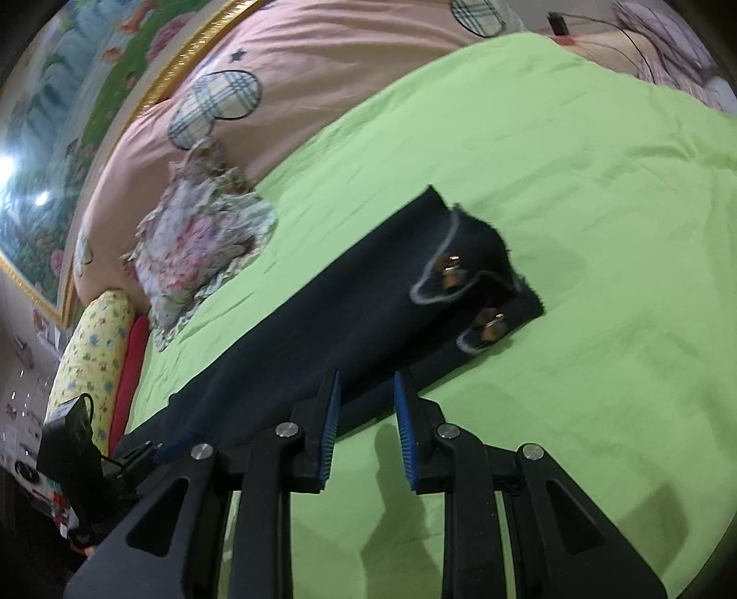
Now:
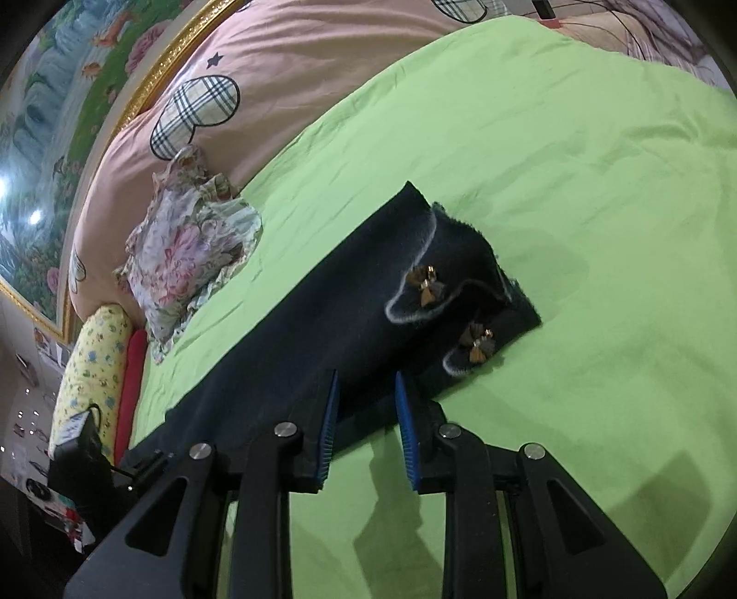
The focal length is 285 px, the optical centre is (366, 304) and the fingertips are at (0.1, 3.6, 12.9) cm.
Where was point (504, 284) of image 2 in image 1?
[513, 277]
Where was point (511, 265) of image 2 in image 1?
[519, 262]
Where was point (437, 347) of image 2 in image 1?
[451, 331]
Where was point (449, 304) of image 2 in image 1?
[467, 290]
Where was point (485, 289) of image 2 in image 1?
[497, 280]
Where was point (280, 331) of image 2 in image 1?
[291, 323]
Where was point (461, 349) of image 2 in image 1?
[475, 330]
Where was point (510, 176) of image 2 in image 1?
[520, 186]
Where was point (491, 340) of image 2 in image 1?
[502, 321]
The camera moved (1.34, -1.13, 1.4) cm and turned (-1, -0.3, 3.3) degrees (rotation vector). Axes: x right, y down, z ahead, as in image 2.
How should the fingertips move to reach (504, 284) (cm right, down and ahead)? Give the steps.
Same point in image 1: (513, 277)
Lens distortion: too large to triangulate
Estimated depth ≈ 11.5 cm
Right of the camera ≈ 6.1 cm
Down from the camera ≈ -0.9 cm
Offset = (right, down, depth) - fingertips = (6.1, -0.9, 11.5) - (0.1, 3.6, 12.9) = (6.0, -4.5, -1.4) cm
Would closing now pinch that exact spot? no
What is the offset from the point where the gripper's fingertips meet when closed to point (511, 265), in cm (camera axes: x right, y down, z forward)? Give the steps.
Same point in image 1: (519, 262)
Lens distortion: too large to triangulate
Estimated depth ≈ 13.3 cm
Right of the camera ≈ 7.5 cm
Down from the camera ≈ -2.0 cm
Offset = (right, down, depth) - fingertips = (7.5, -2.0, 13.3) - (0.1, 3.6, 12.9) = (7.4, -5.6, 0.4) cm
Would closing now pinch that exact spot? no
